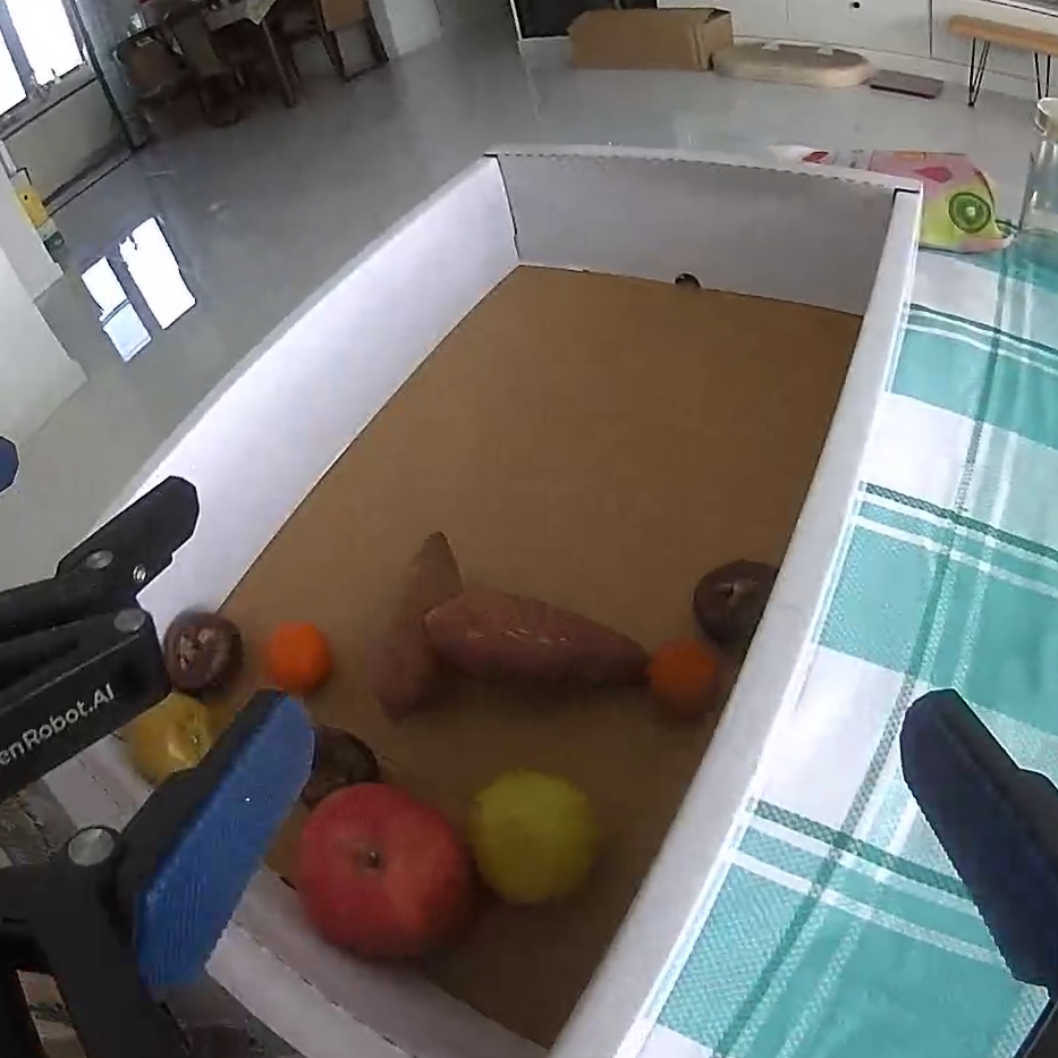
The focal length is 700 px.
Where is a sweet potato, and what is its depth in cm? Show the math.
Position in the image: (488, 632)
Edges: (424, 619), (645, 668)
Apparent span = sqrt((645 - 424)^2 + (668 - 619)^2) = 226 px
Actual span: about 9.7 cm
Depth = focal length * actual span / apparent span = 700 * 9.7 / 226 = 30.0 cm
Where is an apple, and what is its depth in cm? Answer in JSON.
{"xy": [380, 872], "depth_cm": 20.6}
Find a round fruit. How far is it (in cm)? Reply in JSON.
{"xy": [532, 826], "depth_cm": 22.3}
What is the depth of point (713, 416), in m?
0.394
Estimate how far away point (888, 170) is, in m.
0.494
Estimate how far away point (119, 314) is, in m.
2.012
